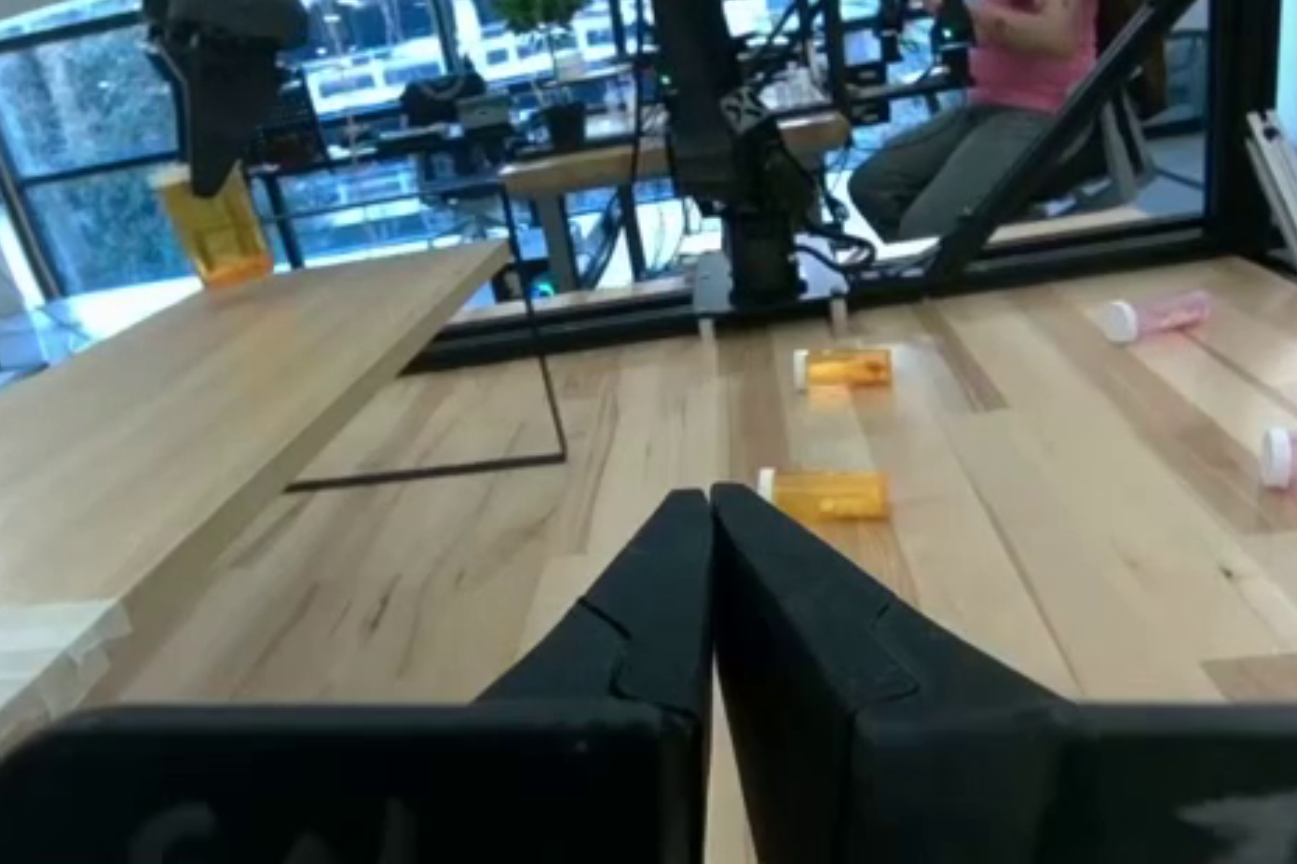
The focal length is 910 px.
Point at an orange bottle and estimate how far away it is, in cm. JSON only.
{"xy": [213, 219], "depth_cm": 48.7}
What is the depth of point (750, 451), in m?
0.543
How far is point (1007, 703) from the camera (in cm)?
5.6
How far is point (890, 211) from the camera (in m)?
2.360
